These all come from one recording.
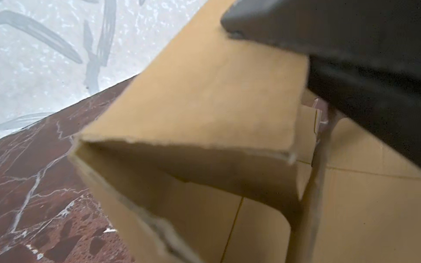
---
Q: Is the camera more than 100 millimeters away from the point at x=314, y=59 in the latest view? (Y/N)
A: N.
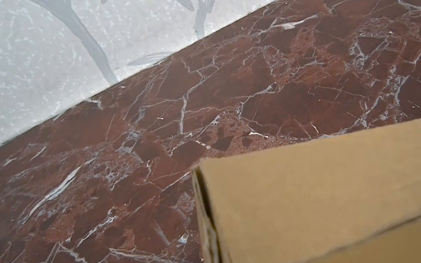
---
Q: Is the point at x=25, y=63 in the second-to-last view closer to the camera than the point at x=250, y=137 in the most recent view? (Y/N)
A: N.
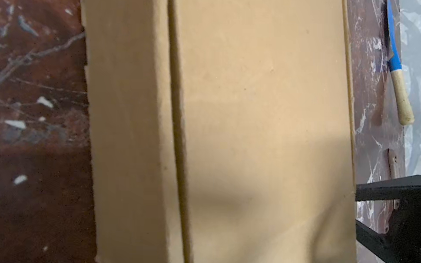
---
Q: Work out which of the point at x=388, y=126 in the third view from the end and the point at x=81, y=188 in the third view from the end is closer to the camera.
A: The point at x=388, y=126 in the third view from the end.
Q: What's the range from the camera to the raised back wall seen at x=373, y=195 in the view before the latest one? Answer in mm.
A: 79 millimeters.
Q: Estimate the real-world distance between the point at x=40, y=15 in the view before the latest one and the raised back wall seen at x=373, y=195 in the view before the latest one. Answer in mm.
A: 583 millimeters.
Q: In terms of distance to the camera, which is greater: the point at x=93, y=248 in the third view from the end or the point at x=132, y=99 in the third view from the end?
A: The point at x=93, y=248 in the third view from the end.
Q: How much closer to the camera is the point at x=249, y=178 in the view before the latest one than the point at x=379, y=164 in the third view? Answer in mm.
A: 340 millimeters.
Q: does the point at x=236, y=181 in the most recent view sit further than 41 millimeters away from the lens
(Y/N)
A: Y.
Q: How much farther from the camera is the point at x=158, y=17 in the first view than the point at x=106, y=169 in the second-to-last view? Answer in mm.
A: 90 millimeters.
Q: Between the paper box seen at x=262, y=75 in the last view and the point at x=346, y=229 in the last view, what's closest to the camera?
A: The paper box seen at x=262, y=75 in the last view.
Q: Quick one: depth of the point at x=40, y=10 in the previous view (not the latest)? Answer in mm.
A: 511 millimeters.
